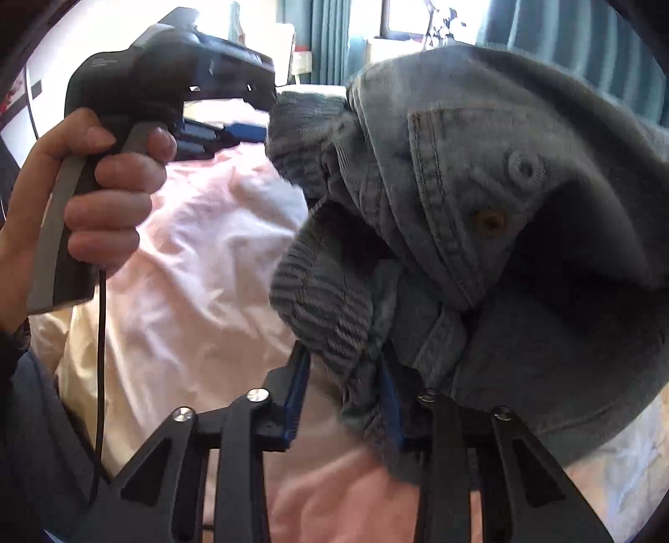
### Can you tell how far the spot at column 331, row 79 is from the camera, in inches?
49.2 in or so.

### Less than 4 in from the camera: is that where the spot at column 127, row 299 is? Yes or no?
no

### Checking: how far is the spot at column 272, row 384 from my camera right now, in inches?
3.3 in.

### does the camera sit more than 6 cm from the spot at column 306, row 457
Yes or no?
yes

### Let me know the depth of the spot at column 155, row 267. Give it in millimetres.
That's 176 mm.

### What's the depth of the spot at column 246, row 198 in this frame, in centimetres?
Approximately 23.3 cm.

